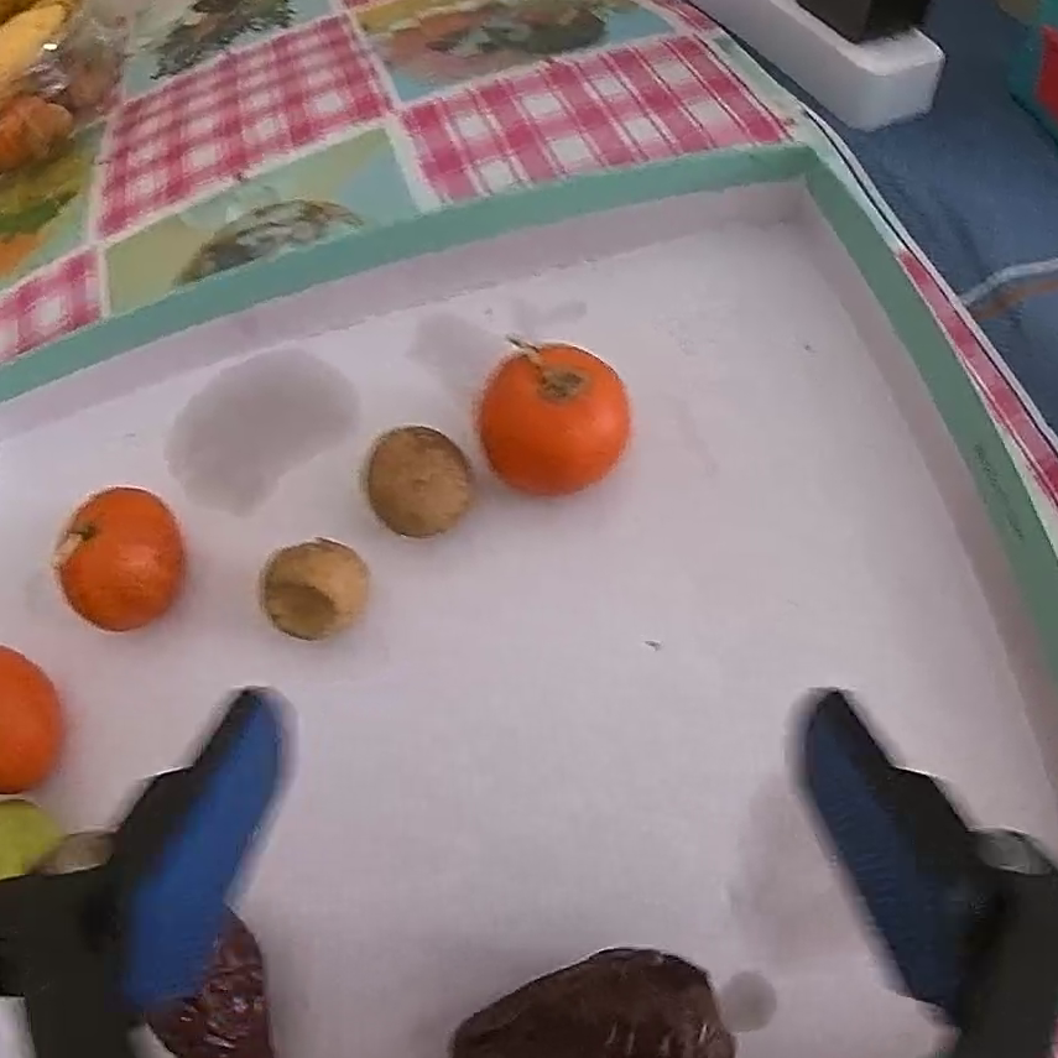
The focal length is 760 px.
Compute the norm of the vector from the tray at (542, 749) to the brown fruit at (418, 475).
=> 6.8 centimetres
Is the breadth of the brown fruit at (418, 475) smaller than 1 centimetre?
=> nope
